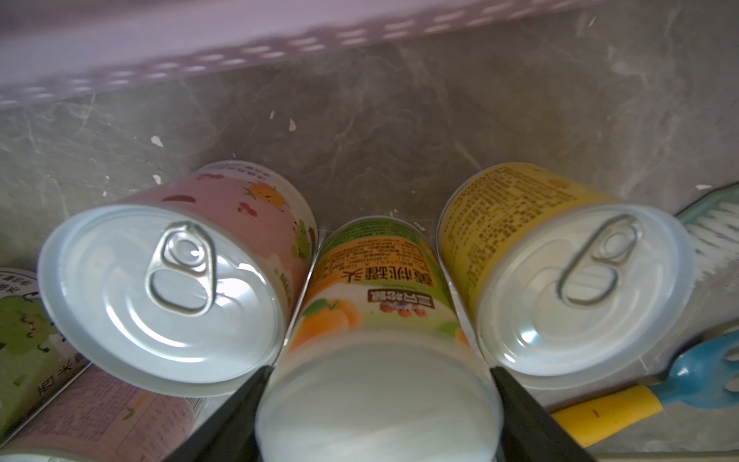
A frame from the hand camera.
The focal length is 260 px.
- Tell me the distance from the camera to the yellow can seen at (560, 288). (Unit: cm)
= 9.0
- Tell me the distance from the camera to the orange-green peach can seen at (371, 288). (Unit: cm)
= 8.6
- Tell me the distance from the camera to point (486, 185). (Unit: cm)
= 12.0
- Tell me the distance from the camera to point (172, 114). (Unit: cm)
= 11.9
- Tell me the distance from the camera to point (218, 283). (Unit: cm)
= 8.7
- Tell me the distance from the camera to point (564, 150). (Unit: cm)
= 13.1
- how far past point (290, 411) is point (133, 381), depth-wise
(Unit: cm)
= 3.5
